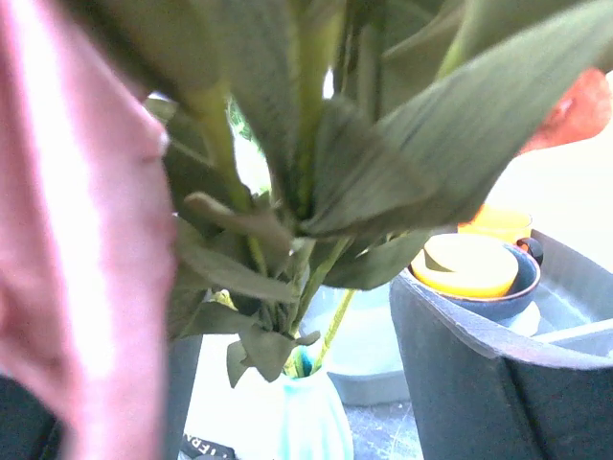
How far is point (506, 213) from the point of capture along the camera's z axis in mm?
493

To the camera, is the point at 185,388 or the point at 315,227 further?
the point at 185,388

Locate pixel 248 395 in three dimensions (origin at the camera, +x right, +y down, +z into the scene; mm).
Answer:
(-56, 164, 372)

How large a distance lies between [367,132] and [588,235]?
1.741ft

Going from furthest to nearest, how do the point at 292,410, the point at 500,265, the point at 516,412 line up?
the point at 500,265, the point at 292,410, the point at 516,412

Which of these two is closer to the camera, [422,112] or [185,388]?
[422,112]

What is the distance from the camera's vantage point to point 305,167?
8.8cm

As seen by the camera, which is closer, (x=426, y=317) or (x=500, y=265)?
(x=426, y=317)

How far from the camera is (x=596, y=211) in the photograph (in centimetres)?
46.4

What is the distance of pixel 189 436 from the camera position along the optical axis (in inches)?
13.07

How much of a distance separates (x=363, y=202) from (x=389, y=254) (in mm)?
43

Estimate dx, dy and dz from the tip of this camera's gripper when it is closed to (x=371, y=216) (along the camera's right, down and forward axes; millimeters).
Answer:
(17, -24, -63)

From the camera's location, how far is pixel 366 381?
311 mm

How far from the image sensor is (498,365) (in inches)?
2.70

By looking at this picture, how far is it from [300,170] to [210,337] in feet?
1.35

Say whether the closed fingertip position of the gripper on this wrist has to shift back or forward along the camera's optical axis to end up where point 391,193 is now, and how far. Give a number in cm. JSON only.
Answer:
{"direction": "back", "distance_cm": 6.8}

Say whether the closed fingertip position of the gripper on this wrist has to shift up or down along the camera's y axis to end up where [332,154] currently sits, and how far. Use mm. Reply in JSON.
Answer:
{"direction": "up", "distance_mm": 38}

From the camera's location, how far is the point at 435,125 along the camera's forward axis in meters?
0.07

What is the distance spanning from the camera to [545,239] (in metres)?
0.48

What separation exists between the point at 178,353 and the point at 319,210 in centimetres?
6.3

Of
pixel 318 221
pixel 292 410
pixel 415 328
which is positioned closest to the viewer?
pixel 318 221

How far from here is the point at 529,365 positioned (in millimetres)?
60

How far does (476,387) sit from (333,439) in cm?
18.3

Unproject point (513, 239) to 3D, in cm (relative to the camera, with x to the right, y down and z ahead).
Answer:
(25.4, 1.0, 45.1)

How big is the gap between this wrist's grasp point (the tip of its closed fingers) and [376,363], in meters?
0.28

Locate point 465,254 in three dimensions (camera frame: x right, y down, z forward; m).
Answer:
(0.182, 0.027, 0.425)

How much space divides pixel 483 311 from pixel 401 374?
0.367 feet
